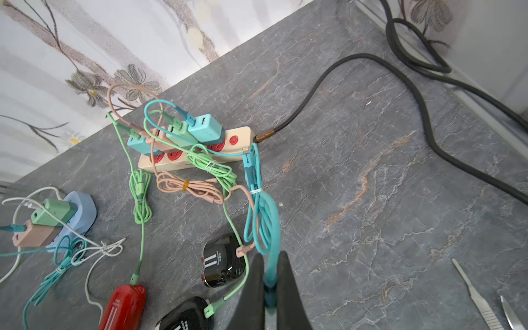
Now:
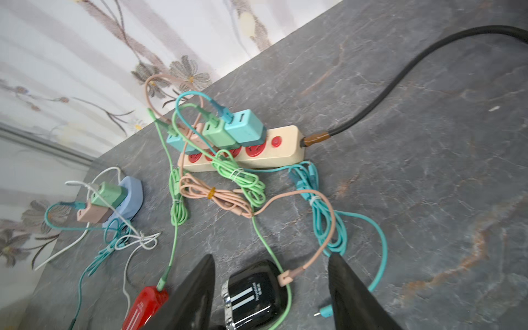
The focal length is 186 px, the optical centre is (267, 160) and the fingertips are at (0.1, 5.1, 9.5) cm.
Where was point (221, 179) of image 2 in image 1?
[186, 177]
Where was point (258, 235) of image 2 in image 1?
[225, 214]
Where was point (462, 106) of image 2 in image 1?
[353, 102]
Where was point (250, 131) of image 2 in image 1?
[211, 131]
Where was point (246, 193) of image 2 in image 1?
[220, 181]
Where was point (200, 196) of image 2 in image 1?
[176, 189]
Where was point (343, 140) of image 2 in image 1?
[284, 131]
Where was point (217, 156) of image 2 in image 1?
[192, 151]
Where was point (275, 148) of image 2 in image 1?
[233, 145]
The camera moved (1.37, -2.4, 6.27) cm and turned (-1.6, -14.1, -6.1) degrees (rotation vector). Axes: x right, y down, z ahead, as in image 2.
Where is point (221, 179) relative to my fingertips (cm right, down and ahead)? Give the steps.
Same point in image 1: (186, 177)
Lens distortion: small
Without the rotation = (186, 177) rotated by (1.6, 14.1, 6.1) degrees = (235, 165)
Disparity in x = 235 - 221 = 14 px
Pixels from centre = 235 - 267 = -32 px
Depth = (focal length * move right - pixels from centre * move ahead) / disparity = (186 * 1.37 - (-32) * 6.27) / 14 = (254.82 - (-200.64)) / 14 = 455.46 / 14 = 32.5 cm
Right of the camera ≈ -8.1 cm
Down from the camera ≈ 3.1 cm
Offset = (right, down, depth) - fingertips = (-8.1, 3.1, 32.5) - (0.1, 5.1, 9.5) = (-8.2, -2.0, 23.0) cm
Would the fingertips close on that exact spot? no
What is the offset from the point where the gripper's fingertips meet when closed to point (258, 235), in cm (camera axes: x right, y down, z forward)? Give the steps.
Same point in image 1: (225, 214)
Lens distortion: small
Without the rotation = (225, 214) rotated by (1.6, 14.1, 6.1) degrees = (267, 205)
Disparity in y = 205 - 235 = -30 px
Pixels from centre = 205 - 160 = 45 px
Depth = (focal length * move down - pixels from centre * move ahead) / disparity = (186 * (-2.4) - 45 * 6.27) / (-30) = (-446.4 - 282.15) / (-30) = -728.55 / (-30) = 24.3 cm
Right of the camera ≈ -1.2 cm
Down from the camera ≈ 9.2 cm
Offset = (right, down, depth) - fingertips = (-1.2, 9.2, 24.3) - (0.1, 5.1, 9.5) = (-1.3, 4.1, 14.8) cm
Would the fingertips close on that exact spot? no
